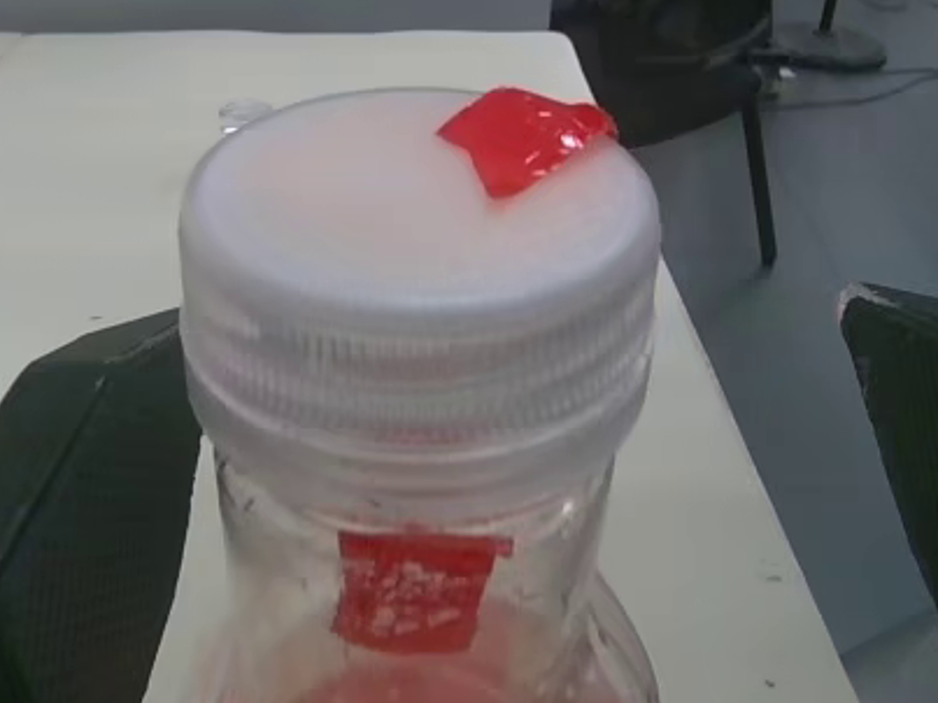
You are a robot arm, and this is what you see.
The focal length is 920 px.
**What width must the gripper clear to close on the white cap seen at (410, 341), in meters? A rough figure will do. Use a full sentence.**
The estimated width of the white cap seen at (410, 341) is 0.03 m.

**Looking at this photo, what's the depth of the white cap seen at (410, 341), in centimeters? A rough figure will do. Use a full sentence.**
The white cap seen at (410, 341) appears at a camera distance of 6 cm.

